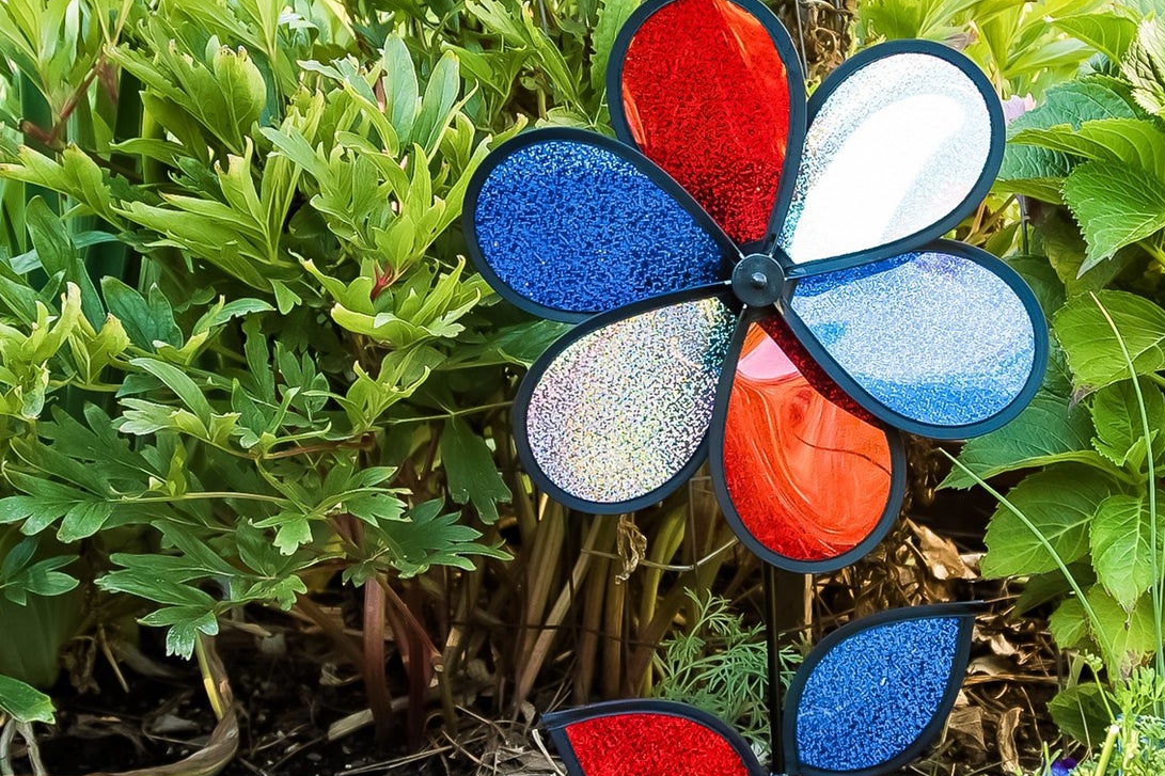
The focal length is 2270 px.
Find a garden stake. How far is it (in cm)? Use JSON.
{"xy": [756, 377], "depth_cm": 115.2}
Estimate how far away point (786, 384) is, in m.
1.155
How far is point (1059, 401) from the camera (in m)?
1.336
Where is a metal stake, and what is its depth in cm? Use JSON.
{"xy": [780, 775], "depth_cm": 119.0}
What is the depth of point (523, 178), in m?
1.119
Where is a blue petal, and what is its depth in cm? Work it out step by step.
Position in the image: (928, 336)
Opposite edges: (792, 305), (1042, 364)
Size in pixels = sqrt((1042 - 792)**2 + (364 - 305)**2) = 257 px
Real size ~ 12.9 cm
Distance = focal length * real size / size in pixels = 2270 * 12.9 / 257 = 113.9 cm
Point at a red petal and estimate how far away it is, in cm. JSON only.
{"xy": [710, 107], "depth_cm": 115.1}
